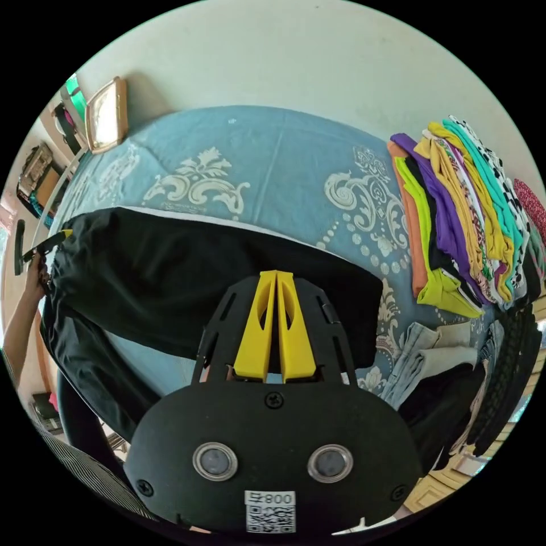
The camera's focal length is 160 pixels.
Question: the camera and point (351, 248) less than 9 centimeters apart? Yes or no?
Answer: No

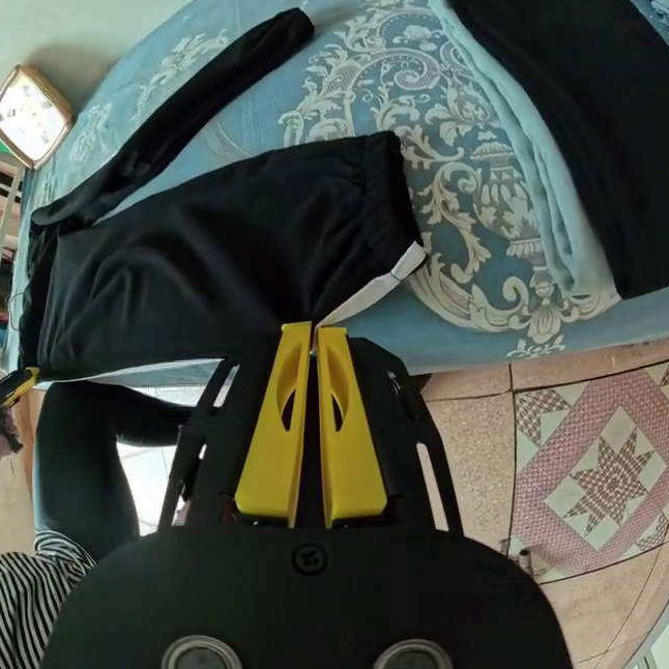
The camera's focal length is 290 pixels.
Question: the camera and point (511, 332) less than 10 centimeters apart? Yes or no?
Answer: No

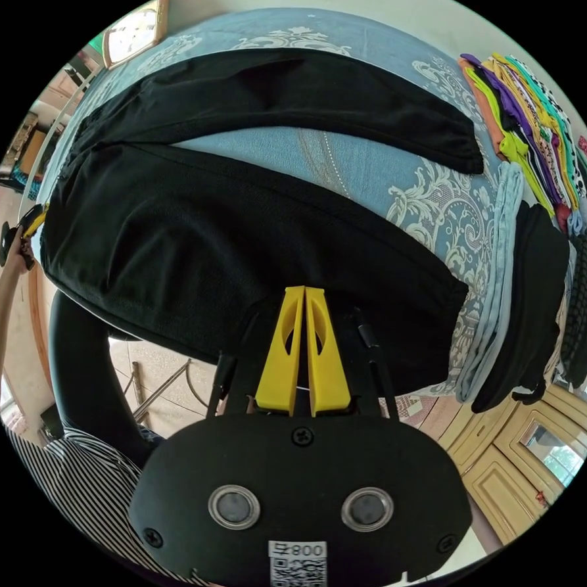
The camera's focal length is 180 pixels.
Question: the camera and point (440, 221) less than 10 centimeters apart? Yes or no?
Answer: No

